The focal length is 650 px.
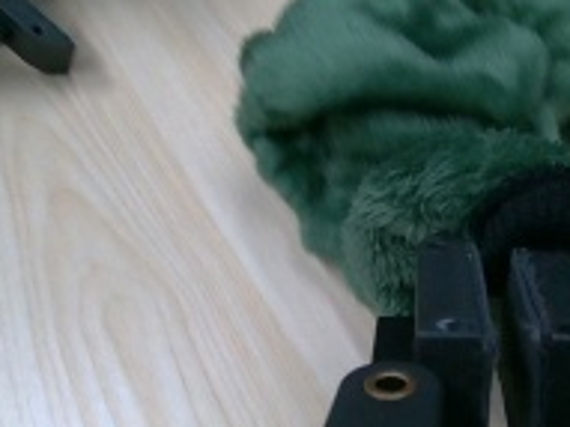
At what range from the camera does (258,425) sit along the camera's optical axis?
0.526 ft

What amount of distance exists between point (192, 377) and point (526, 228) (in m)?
0.11

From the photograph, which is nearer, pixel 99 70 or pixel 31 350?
pixel 31 350

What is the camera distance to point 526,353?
75 millimetres

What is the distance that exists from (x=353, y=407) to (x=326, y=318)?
4.23 inches

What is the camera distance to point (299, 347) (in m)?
0.17

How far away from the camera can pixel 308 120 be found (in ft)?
0.56

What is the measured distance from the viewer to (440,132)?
156mm

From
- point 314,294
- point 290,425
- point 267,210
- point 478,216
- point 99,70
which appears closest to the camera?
point 478,216

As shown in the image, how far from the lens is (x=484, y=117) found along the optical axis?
0.16 metres

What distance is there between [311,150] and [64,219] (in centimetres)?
8.6

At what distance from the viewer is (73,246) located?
8.29 inches

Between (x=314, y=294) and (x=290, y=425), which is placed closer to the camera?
(x=290, y=425)

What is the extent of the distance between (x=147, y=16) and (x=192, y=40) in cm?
2.9

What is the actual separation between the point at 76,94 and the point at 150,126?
0.04 m

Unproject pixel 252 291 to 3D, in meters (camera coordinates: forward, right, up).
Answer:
(0.186, -0.008, -0.022)

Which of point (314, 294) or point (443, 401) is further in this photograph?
point (314, 294)

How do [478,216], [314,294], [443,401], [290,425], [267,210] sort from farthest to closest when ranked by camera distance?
[267,210] → [314,294] → [290,425] → [478,216] → [443,401]

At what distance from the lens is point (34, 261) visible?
8.26 inches

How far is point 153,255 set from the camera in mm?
202

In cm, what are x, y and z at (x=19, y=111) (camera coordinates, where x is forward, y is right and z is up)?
(25.8, -9.3, 3.6)

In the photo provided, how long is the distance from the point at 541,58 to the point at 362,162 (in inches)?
2.26

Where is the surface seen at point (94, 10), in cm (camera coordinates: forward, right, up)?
(29.3, -7.6, 8.4)
